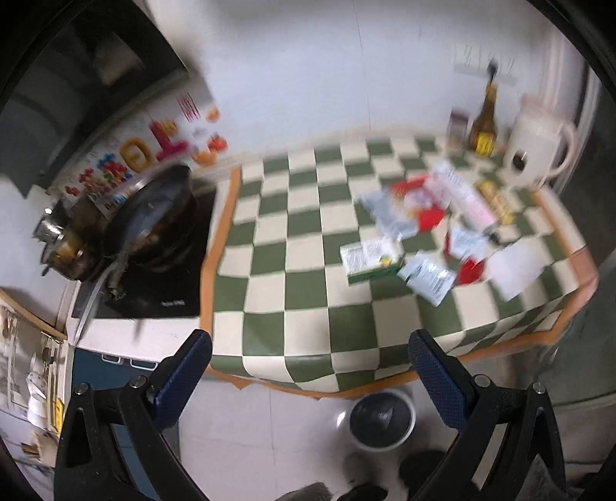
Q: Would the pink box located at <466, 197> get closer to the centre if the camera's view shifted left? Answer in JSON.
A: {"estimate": "no"}
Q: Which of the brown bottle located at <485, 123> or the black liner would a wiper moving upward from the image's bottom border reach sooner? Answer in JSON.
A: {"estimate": "the black liner"}
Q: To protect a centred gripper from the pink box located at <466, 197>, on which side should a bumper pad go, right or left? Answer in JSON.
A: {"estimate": "right"}
